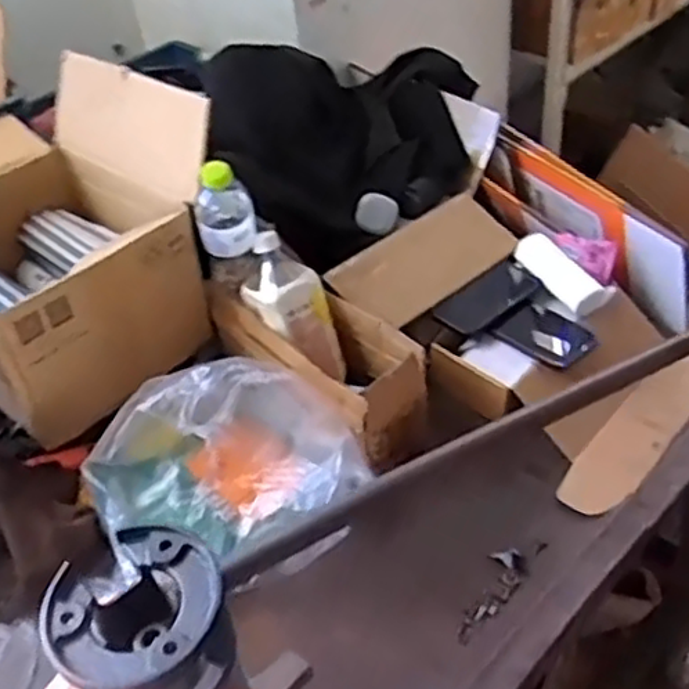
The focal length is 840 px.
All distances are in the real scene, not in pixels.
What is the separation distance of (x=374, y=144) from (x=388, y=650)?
2.421 feet

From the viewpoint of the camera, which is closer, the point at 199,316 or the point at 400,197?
the point at 199,316

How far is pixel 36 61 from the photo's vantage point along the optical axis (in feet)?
5.893

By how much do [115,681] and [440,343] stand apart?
778 millimetres

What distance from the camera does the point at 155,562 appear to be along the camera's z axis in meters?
0.379

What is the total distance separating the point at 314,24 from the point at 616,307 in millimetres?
800

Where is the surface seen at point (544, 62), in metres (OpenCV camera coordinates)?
(0.543, -0.765, 2.225)

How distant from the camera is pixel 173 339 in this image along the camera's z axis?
1061 millimetres

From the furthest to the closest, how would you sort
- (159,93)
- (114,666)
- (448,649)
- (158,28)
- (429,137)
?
(158,28)
(429,137)
(159,93)
(448,649)
(114,666)

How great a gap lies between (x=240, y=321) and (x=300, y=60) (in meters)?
0.517

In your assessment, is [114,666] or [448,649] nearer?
[114,666]

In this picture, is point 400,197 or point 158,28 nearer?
point 400,197

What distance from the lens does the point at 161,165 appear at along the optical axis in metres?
1.027

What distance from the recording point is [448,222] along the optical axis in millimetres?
1195

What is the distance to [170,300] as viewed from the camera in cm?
103.1

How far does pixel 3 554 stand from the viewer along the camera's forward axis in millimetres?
862

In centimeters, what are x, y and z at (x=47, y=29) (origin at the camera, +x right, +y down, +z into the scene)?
(-63.2, -67.2, 179.0)

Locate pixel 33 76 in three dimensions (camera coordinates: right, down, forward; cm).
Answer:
(-66.6, -57.6, 180.9)

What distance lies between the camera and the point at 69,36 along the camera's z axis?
1.814m

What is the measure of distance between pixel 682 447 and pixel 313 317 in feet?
1.525

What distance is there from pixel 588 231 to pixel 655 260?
0.464 feet

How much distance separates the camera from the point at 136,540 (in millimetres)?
387

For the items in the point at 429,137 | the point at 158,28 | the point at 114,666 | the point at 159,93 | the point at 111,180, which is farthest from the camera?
the point at 158,28
